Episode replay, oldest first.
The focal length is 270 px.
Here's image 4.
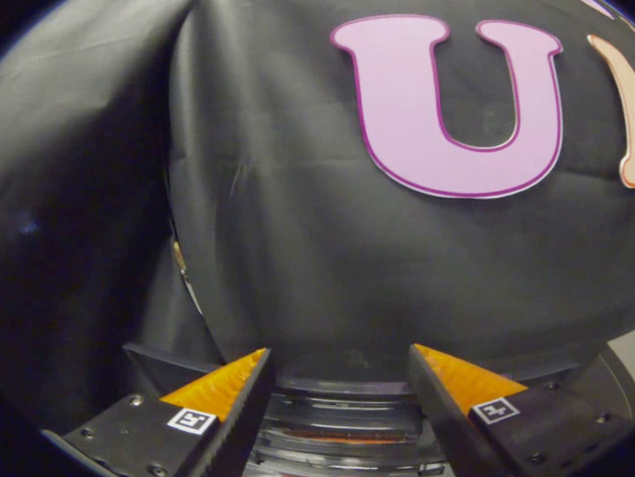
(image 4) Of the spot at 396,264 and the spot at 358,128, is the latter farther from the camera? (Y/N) N
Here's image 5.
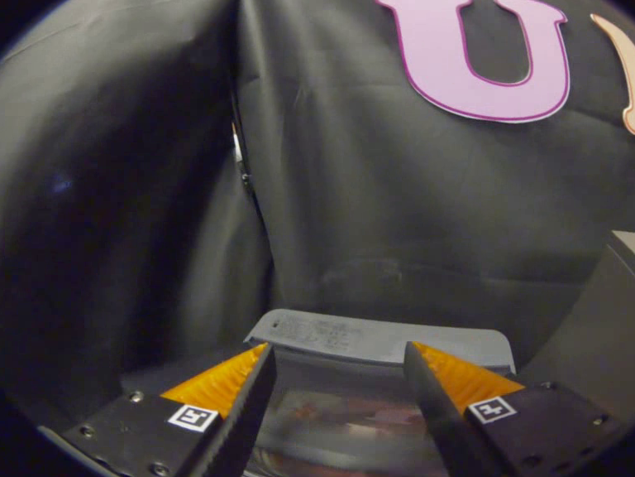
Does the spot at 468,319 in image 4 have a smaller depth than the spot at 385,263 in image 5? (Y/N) Y
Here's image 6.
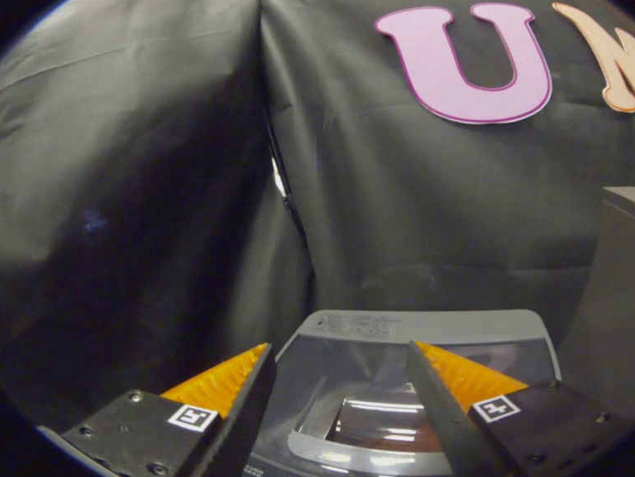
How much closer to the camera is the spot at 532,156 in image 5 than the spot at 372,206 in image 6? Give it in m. 0.191 m
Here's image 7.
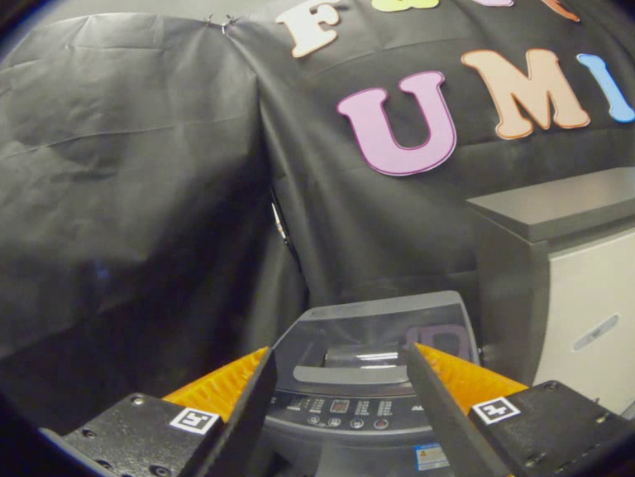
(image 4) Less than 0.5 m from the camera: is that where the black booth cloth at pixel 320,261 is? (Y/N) Y
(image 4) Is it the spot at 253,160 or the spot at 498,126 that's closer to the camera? The spot at 498,126
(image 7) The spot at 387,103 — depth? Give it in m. About 0.521 m
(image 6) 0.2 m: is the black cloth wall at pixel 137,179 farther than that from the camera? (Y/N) Y
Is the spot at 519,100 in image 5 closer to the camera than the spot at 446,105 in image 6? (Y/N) Y
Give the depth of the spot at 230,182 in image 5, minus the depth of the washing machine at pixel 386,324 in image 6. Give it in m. 0.080 m
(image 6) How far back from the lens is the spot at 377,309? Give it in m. About 0.553 m
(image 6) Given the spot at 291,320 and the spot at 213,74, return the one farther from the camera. The spot at 291,320
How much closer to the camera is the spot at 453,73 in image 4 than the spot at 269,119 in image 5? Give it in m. 0.135 m
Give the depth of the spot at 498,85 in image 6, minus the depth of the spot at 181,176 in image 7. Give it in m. -0.196 m
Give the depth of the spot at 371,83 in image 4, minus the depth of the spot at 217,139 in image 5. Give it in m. -0.102 m
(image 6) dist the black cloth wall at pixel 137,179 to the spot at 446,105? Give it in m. About 0.465 m
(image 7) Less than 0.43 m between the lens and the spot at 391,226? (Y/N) N
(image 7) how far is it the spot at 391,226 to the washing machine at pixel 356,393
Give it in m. About 0.453 m
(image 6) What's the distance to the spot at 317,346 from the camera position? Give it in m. About 0.354 m
